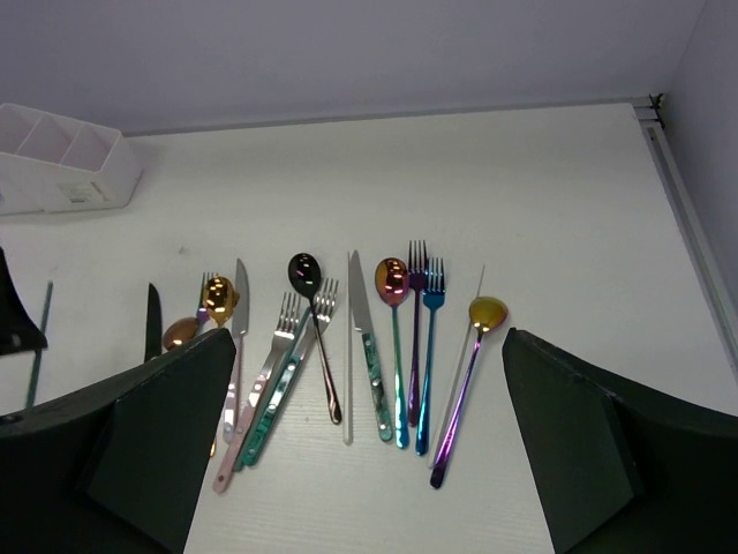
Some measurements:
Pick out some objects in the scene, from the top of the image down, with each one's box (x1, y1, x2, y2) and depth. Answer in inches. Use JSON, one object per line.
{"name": "white plastic cutlery holder", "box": [0, 104, 143, 215], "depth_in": 24.3}
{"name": "purple fork", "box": [408, 240, 428, 427], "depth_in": 21.4}
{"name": "knife with green handle", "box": [348, 250, 393, 442], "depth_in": 20.1}
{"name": "black spoon", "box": [288, 253, 342, 425], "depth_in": 20.9}
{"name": "blue fork", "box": [415, 257, 445, 456], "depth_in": 20.0}
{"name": "spoon with teal handle", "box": [375, 257, 409, 449], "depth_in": 19.9}
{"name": "blue fork", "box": [195, 272, 217, 335], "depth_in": 21.4}
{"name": "fork with green handle", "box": [235, 279, 338, 471], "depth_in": 17.2}
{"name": "black knife", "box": [144, 284, 163, 362], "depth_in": 21.1}
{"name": "spoon with teal handle", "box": [430, 297, 509, 489], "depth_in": 18.4}
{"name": "knife with green handle", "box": [239, 320, 316, 466], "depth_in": 17.2}

